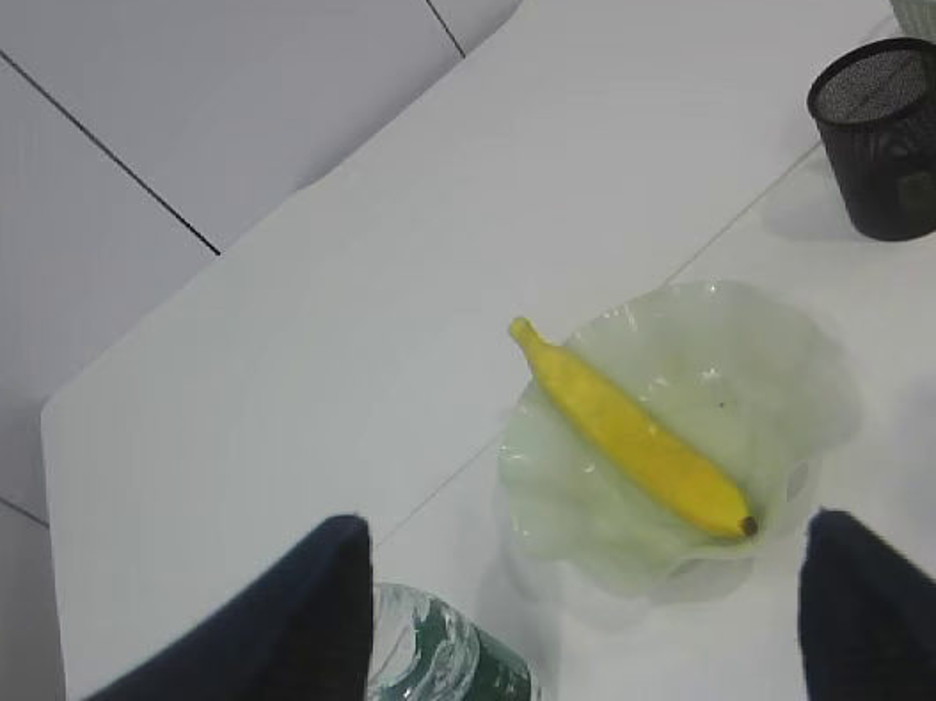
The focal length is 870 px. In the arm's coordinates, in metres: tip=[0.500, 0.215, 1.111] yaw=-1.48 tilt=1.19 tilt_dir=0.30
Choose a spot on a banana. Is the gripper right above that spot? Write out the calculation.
Banana: at (629, 430)
Where the gripper would land: below the picture
Gap right in the picture ≈ -0.116 m
Gap up in the picture ≈ 0.289 m
Picture right, in the arm's axes = (cos(yaw), sin(yaw)) = (cos(-1.48), sin(-1.48)) = (0.091, -0.996)
Picture up, in the arm's axes = (-sin(yaw), cos(yaw)) = (0.996, 0.091)
Move = gap right × picture right + gap up × picture up = -0.116 × (0.091, -0.996) + 0.289 × (0.996, 0.091) = (0.277, 0.142) m
Goal = tip + move = (0.500, 0.215) + (0.277, 0.142) = (0.777, 0.357) m
Length of the move = √(0.277² + 0.142²) = 0.311 m
Lined up (within 0.02 m)? 0.311 ≥ 0.02, so no
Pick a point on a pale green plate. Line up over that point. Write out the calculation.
Pale green plate: at (778, 366)
Where the gripper would land: below the picture
Gap right in the picture ≈ -0.018 m
Gap up in the picture ≈ 0.312 m
Picture right, in the arm's axes = (cos(yaw), sin(yaw)) = (cos(-1.48), sin(-1.48)) = (0.091, -0.996)
Picture up, in the arm's axes = (-sin(yaw), cos(yaw)) = (0.996, 0.091)
Move = gap right × picture right + gap up × picture up = -0.018 × (0.091, -0.996) + 0.312 × (0.996, 0.091) = (0.309, 0.046) m
Goal = tip + move = (0.500, 0.215) + (0.309, 0.046) = (0.809, 0.261) m
Length of the move = √(0.309² + 0.046²) = 0.312 m
Already lined up (within 0.02 m)? 0.312 ≥ 0.02, so no
